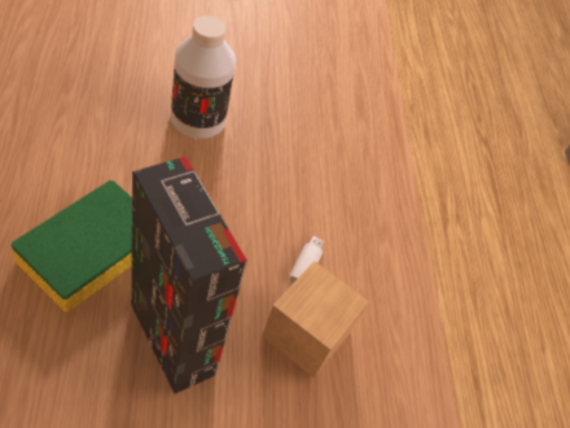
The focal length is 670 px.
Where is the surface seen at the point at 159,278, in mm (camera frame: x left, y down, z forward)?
(86, 44, 458)

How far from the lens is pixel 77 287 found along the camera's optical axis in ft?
1.795

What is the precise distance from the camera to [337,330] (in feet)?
1.758

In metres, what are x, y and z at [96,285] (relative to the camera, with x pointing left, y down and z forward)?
(0.161, 0.062, 0.570)

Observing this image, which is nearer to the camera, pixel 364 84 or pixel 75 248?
pixel 75 248

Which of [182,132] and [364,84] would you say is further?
[364,84]

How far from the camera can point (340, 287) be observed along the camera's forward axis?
0.560 metres

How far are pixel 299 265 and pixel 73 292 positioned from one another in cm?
20.3

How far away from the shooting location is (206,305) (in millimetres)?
432

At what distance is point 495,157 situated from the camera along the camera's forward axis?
187.0 cm

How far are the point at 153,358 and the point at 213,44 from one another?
0.950 feet

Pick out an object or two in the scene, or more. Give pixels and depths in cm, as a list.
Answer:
- bottle [202,79]: 64.0 cm
- block [314,318]: 53.8 cm
- box [182,271]: 40.5 cm
- plug [307,257]: 63.0 cm

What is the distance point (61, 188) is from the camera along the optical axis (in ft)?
2.084

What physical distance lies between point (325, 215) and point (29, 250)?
283 mm

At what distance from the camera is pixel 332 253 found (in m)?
0.651

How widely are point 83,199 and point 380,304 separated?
0.289 meters

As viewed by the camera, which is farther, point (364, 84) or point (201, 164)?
point (364, 84)

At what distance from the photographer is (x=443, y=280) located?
5.202 feet
